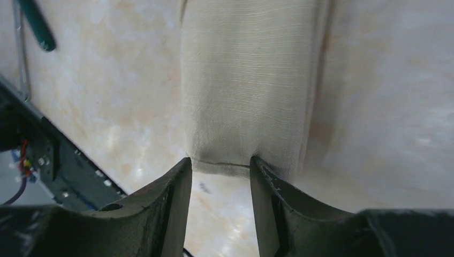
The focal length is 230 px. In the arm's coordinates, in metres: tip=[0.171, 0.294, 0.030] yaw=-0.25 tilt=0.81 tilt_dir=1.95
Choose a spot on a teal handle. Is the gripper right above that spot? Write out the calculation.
Teal handle: pixel (38, 25)
Going straight down, the gripper lands at: (224, 159)
Offset right in the image ≈ -0.232 m
Offset up in the image ≈ 0.104 m
Image right, in the arm's axes = (cos(yaw), sin(yaw)) = (cos(-0.25), sin(-0.25)) = (0.969, -0.247)
Image up, in the arm's axes = (-sin(yaw), cos(yaw)) = (0.247, 0.969)
Move = offset right · image right + offset up · image up = -0.232 · (0.969, -0.247) + 0.104 · (0.247, 0.969) = (-0.199, 0.158) m
New position = tip + move = (0.171, 0.294) + (-0.199, 0.158) = (-0.028, 0.452) m
Distance to move = √((-0.199)² + 0.158²) = 0.254 m
Lined up (within 0.02 m)? 0.254 ≥ 0.02, so no
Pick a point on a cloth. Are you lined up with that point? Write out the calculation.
Cloth: pixel (251, 39)
Going straight down, the gripper lands at: (224, 159)
Offset right in the image ≈ 0.015 m
Offset up in the image ≈ 0.073 m
Image right, in the arm's axes = (cos(yaw), sin(yaw)) = (cos(-0.25), sin(-0.25)) = (0.969, -0.247)
Image up, in the arm's axes = (-sin(yaw), cos(yaw)) = (0.247, 0.969)
Move = offset right · image right + offset up · image up = 0.015 · (0.969, -0.247) + 0.073 · (0.247, 0.969) = (0.033, 0.067) m
New position = tip + move = (0.171, 0.294) + (0.033, 0.067) = (0.204, 0.361) m
Distance to move = √(0.033² + 0.067²) = 0.075 m
Lined up (within 0.02 m)? 0.075 ≥ 0.02, so no
